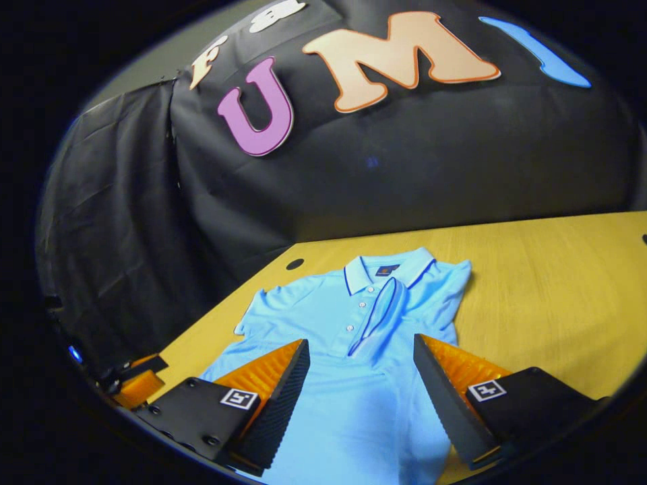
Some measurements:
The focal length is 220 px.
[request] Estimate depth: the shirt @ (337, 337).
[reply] 0.260 metres
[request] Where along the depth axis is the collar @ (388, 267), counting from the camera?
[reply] 0.374 metres
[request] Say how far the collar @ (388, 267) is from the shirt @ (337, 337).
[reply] 0.178 metres
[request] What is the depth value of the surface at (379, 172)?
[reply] 0.427 metres
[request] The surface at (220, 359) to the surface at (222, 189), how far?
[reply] 0.617 metres
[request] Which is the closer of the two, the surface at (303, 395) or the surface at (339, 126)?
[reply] The surface at (303, 395)
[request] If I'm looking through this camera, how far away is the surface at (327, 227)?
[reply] 0.595 metres
